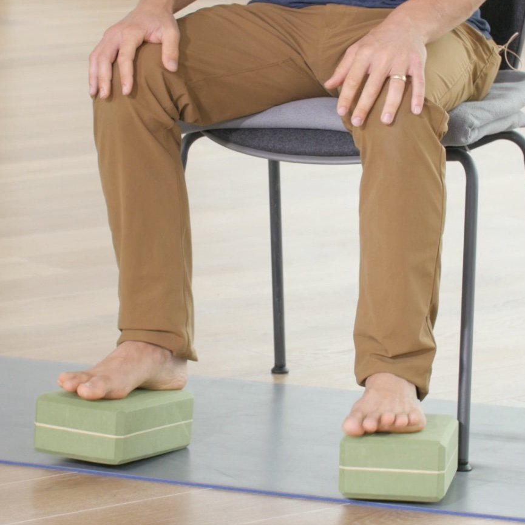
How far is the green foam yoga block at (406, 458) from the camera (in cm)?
420.3
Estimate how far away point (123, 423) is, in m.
4.326
